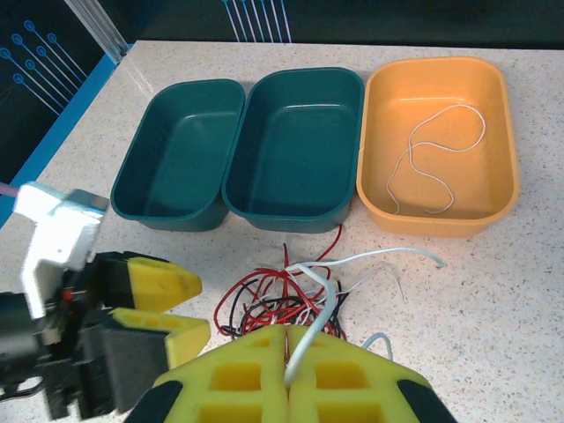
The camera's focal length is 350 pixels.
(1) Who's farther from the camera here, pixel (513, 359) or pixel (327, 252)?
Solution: pixel (327, 252)
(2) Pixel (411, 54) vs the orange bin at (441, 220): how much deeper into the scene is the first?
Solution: 0.207 metres
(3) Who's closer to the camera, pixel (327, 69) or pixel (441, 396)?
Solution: pixel (441, 396)
